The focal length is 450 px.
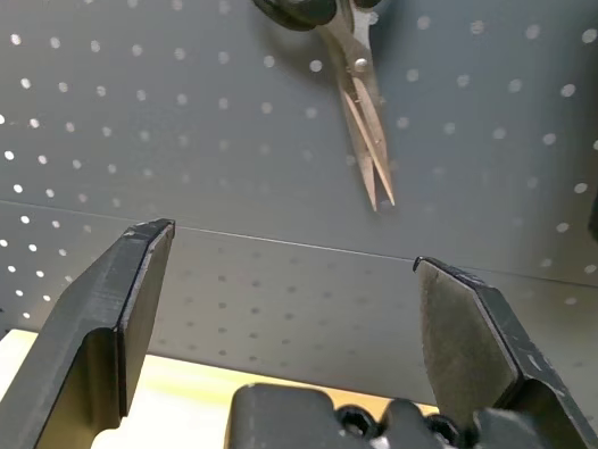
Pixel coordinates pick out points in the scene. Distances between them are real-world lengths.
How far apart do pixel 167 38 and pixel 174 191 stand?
88mm

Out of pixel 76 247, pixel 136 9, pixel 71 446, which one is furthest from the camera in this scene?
pixel 76 247

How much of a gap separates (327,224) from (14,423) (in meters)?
0.216

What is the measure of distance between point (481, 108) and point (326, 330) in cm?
17.0

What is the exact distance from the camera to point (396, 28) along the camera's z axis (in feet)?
0.680

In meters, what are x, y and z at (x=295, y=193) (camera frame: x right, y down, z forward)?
(-0.003, -0.017, 0.259)

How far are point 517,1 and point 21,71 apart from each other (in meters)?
0.251

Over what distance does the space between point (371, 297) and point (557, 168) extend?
4.93 inches

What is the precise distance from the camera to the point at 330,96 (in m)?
0.226

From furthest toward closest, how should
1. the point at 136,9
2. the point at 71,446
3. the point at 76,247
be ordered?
the point at 76,247 > the point at 136,9 > the point at 71,446

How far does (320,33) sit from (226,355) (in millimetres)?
239

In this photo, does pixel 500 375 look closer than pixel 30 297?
Yes

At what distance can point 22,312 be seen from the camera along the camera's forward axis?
0.350 m

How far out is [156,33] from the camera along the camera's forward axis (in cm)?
22.2

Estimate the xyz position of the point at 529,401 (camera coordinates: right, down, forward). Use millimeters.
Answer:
(41, 31, 81)

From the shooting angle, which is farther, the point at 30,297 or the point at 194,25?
the point at 30,297

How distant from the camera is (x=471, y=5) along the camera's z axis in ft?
0.650

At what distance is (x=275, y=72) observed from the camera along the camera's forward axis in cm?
22.4

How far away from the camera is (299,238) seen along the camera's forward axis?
274 mm

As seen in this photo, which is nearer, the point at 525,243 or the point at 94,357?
the point at 94,357

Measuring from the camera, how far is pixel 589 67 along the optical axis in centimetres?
20.5

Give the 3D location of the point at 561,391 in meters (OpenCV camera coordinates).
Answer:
(0.044, 0.028, 0.078)

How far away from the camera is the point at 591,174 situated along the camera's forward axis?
230mm
